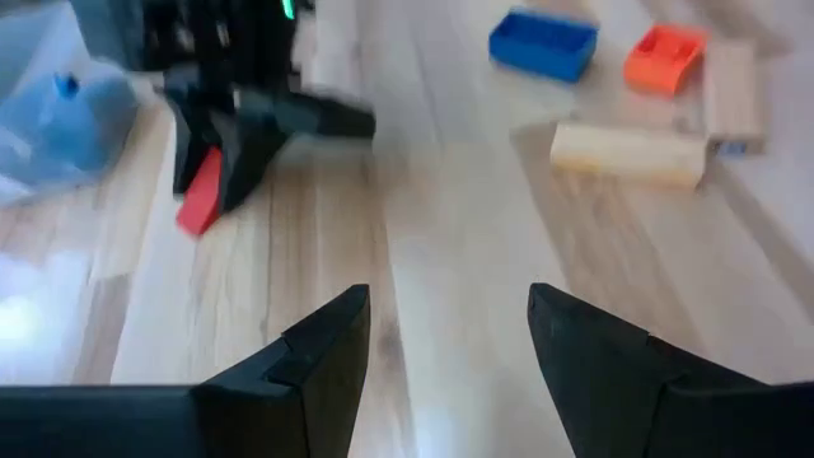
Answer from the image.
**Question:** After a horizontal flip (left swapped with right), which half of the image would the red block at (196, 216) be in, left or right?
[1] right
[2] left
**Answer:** 1

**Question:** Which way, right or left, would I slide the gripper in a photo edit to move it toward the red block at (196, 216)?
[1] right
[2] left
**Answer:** 2

